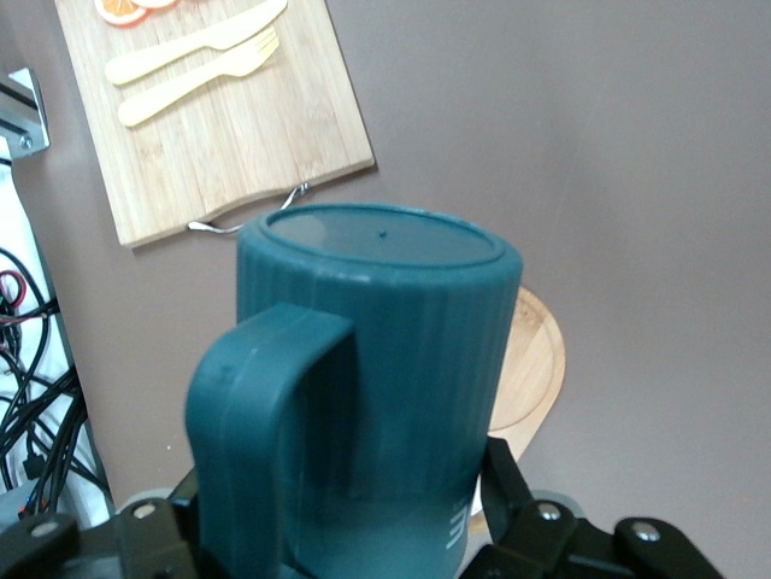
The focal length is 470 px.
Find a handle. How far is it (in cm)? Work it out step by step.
Pixel: (124, 69)
Edge pixels: (106, 76), (204, 36)
Span in pixels = sqrt((204 - 106)^2 + (76 - 36)^2) = 106 px
Real span: about 9.7 cm
Distance from the camera = focal length * real span / span in pixels = 470 * 9.7 / 106 = 43.0 cm
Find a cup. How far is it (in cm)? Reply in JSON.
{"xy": [339, 410], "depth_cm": 10.6}
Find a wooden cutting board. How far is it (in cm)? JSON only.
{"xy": [239, 141], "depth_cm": 40.9}
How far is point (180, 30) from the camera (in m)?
0.417
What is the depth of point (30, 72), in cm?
44.3
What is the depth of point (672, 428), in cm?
38.1
